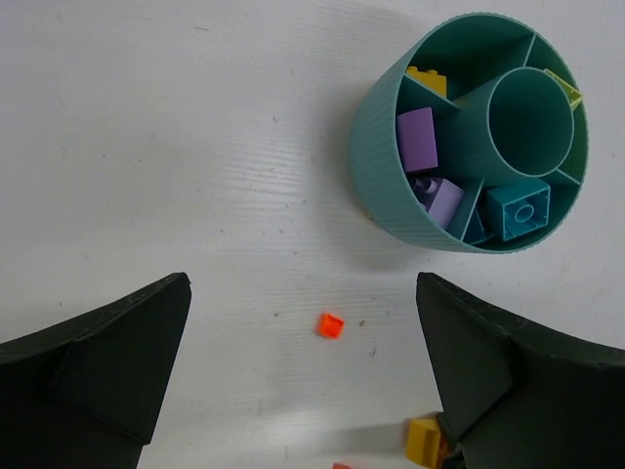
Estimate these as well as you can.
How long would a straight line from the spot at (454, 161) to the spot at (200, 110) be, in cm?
17.8cm
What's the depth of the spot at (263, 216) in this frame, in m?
0.286m
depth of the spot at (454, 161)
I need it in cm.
23.7cm
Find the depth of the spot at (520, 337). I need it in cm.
8.1cm
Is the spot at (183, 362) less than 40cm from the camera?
yes
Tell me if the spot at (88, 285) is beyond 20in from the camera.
no
